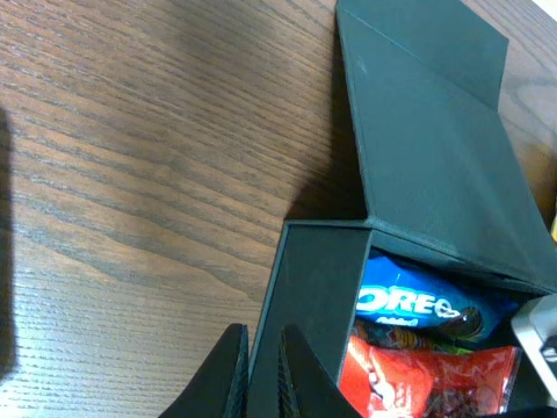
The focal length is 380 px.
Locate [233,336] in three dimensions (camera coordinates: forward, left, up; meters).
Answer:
(0.084, 0.010, -0.028)

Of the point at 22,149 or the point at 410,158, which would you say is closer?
the point at 22,149

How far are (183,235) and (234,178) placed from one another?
1.91 inches

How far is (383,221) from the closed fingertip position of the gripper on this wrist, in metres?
0.117

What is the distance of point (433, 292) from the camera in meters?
0.261

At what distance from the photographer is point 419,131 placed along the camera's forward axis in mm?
259

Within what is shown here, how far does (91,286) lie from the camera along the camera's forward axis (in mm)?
199

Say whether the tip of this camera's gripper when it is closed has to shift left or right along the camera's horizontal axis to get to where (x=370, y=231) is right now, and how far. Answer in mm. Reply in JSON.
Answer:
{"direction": "right", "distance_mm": 52}

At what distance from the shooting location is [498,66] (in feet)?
1.241

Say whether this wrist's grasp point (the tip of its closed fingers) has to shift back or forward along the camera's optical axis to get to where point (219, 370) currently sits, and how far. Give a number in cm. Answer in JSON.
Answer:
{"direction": "back", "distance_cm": 2.8}

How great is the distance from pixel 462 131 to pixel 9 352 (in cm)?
33.0

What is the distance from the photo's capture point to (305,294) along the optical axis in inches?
8.58

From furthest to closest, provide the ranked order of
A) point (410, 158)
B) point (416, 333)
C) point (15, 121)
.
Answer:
point (416, 333) > point (410, 158) > point (15, 121)

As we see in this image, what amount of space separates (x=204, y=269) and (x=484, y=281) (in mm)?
200

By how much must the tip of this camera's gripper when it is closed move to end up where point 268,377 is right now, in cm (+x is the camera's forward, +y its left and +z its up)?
(13.0, 0.0, -6.7)

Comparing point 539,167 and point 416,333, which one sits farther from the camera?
point 539,167

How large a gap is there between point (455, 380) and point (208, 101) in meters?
0.242

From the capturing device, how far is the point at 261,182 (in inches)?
9.86

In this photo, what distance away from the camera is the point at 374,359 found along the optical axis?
23.1 centimetres

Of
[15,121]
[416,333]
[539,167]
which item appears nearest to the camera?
[15,121]

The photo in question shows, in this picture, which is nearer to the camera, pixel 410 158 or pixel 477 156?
pixel 410 158

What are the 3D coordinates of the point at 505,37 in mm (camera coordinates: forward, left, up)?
(385, -226, 171)

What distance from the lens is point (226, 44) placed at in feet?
0.785

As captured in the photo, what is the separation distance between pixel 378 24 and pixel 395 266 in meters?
0.191

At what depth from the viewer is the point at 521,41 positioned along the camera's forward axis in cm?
40.1

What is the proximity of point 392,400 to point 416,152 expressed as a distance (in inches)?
6.03

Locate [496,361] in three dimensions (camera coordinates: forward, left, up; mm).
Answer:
(268, -151, -106)
